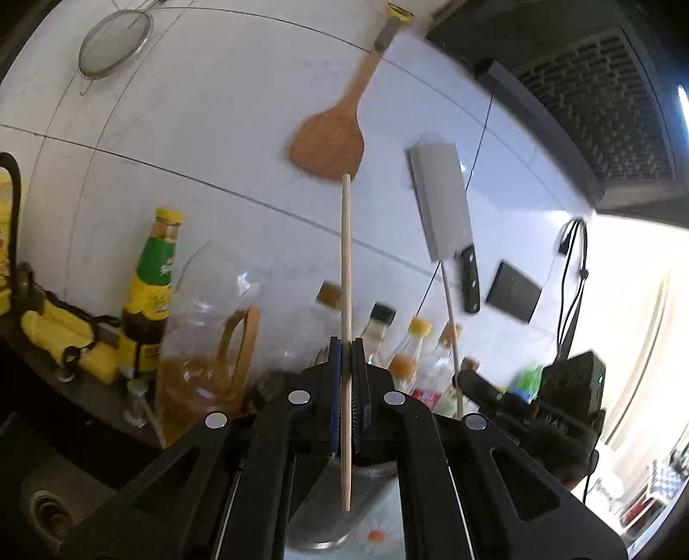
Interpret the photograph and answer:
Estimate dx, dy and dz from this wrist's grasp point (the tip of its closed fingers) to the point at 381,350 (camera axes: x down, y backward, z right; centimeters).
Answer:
(8.0, -28.8, 6.2)

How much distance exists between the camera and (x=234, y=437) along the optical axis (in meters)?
0.066

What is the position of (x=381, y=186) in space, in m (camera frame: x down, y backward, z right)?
(-0.135, -0.362, 0.054)

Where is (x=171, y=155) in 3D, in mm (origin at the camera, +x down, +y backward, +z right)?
(-173, -282, -240)

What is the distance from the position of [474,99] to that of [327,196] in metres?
0.345

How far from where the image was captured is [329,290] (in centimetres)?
27.8

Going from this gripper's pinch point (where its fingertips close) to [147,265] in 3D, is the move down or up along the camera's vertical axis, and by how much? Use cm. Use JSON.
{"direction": "up", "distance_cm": 5.2}

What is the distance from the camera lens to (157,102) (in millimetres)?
253

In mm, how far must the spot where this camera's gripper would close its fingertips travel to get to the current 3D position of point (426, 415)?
65

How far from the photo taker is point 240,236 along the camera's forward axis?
1.090ft

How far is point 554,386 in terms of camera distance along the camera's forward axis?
0.662ft

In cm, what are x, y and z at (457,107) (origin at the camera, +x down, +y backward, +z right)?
(-30.2, -35.9, 19.9)

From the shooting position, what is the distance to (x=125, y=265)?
29.6 cm

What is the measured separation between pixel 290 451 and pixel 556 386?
287 millimetres

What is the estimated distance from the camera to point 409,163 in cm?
36.3

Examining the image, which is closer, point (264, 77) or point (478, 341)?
point (264, 77)

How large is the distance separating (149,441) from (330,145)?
0.456 metres

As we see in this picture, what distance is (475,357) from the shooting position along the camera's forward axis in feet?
1.577

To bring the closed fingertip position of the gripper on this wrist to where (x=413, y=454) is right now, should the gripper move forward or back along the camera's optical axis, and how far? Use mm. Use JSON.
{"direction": "back", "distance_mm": 74}

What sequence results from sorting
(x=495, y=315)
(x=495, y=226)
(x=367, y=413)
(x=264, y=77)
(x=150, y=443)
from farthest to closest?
1. (x=495, y=315)
2. (x=495, y=226)
3. (x=264, y=77)
4. (x=150, y=443)
5. (x=367, y=413)

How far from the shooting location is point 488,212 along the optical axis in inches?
16.37

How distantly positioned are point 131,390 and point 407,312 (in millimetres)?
416

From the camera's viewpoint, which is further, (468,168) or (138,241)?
(468,168)

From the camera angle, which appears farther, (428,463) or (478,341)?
(478,341)

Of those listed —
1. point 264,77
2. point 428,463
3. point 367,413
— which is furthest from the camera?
point 264,77

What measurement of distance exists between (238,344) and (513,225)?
19.97 inches

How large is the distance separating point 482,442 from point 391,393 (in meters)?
0.036
